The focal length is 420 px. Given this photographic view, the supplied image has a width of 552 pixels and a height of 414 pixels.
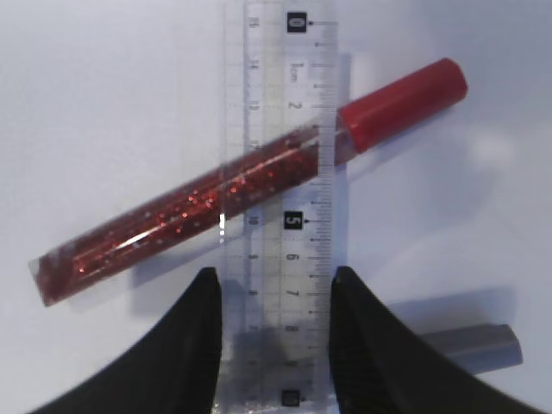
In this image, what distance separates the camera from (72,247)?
4.83 inches

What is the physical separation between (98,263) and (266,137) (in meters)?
0.060

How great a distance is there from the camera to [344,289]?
10.1 cm

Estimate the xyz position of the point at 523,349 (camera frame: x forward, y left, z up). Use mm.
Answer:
(133, -77, -50)

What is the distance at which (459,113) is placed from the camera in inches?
4.98

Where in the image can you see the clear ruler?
[278,172]

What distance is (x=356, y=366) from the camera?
0.287ft

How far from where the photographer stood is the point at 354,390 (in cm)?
8.9

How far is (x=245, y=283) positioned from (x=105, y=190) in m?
0.052

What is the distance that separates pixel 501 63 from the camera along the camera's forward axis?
0.125 m

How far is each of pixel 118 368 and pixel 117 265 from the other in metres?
0.055

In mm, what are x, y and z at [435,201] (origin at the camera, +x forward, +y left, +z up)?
(129, -48, -3)

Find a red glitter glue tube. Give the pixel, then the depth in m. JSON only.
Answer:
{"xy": [173, 216], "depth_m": 0.119}

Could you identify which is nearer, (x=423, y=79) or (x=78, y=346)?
(x=423, y=79)

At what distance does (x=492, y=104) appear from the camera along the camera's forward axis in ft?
0.414

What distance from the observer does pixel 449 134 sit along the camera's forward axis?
0.417ft

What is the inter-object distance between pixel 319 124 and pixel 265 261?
4.3 cm
